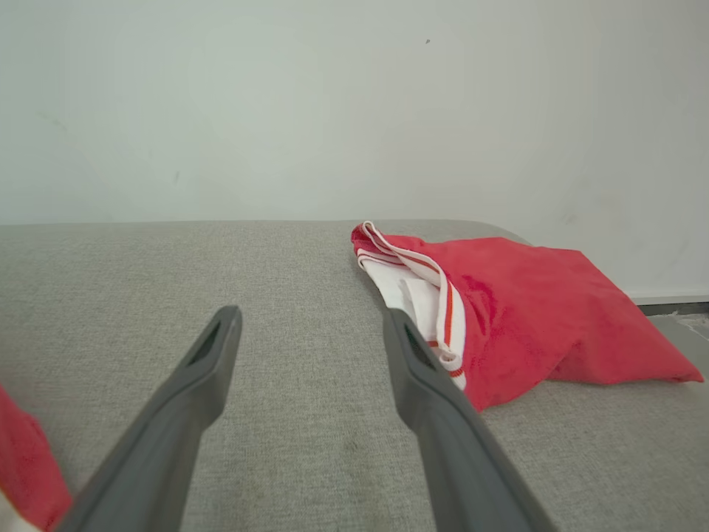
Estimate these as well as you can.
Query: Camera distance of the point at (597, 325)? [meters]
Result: 0.250
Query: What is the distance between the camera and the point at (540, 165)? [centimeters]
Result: 67.7
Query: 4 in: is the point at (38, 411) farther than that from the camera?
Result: Yes
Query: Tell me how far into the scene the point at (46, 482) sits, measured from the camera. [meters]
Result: 0.131
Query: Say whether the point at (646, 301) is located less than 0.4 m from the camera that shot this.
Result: No
